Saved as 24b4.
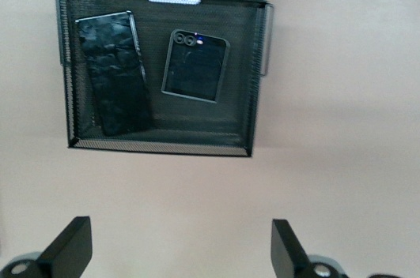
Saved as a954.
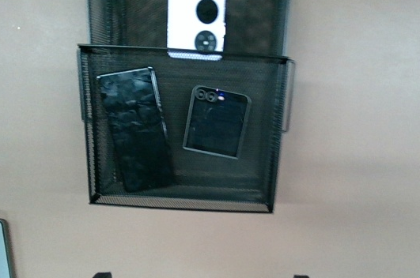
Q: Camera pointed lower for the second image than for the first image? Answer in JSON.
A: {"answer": "no"}
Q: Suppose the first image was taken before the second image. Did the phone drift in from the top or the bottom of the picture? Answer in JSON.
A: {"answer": "the top"}
